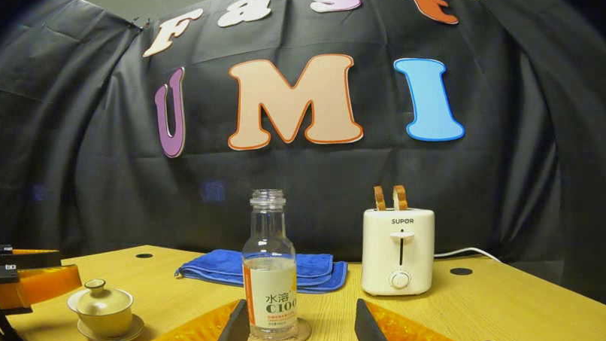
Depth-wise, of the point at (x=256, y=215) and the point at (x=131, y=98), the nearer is the point at (x=256, y=215).
